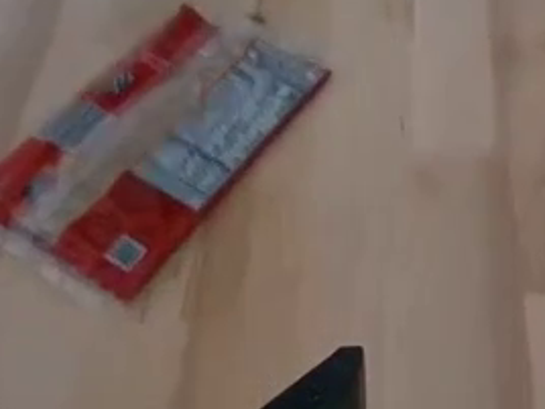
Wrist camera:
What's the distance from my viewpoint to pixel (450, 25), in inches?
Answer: ~14.4 in.
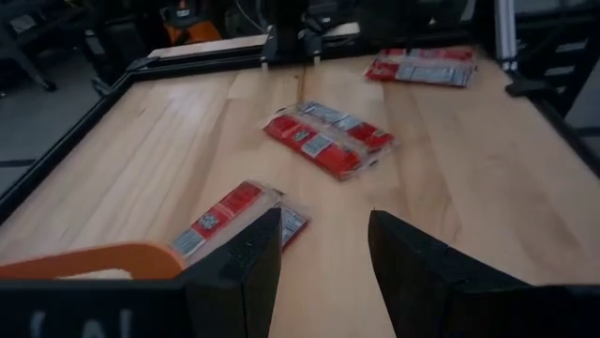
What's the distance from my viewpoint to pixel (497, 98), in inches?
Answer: ~17.4 in.
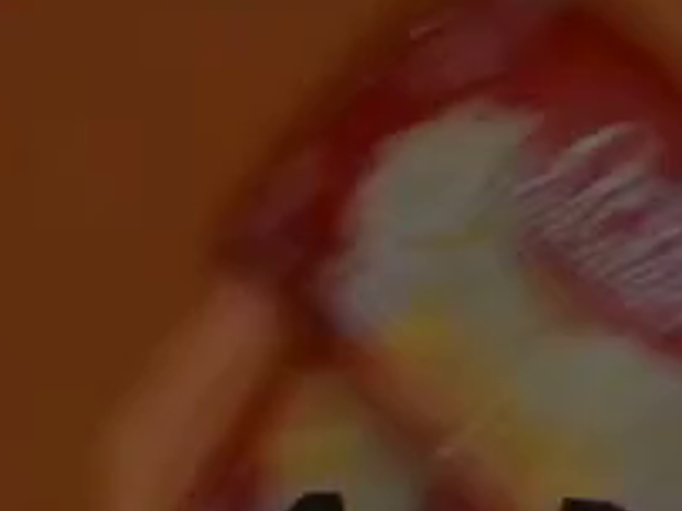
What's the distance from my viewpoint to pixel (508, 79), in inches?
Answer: ~10.1 in.
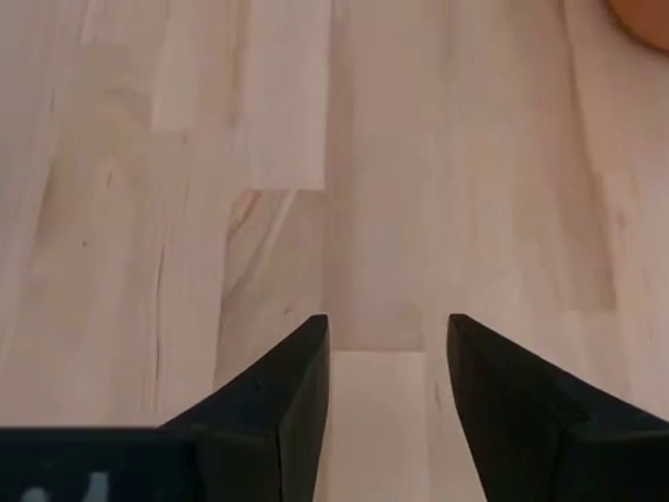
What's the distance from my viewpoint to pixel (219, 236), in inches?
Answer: ~8.6 in.
